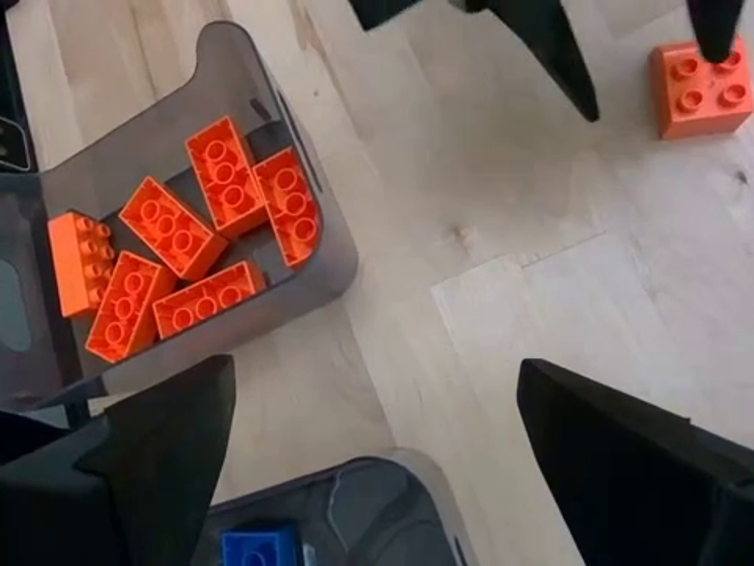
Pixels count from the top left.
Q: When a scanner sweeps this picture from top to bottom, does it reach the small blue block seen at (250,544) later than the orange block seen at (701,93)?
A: yes
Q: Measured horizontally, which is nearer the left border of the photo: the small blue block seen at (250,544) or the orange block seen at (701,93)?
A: the small blue block
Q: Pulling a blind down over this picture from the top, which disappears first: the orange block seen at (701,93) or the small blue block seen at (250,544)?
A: the orange block
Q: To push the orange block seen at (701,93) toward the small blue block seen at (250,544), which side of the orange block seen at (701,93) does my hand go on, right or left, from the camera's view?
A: right
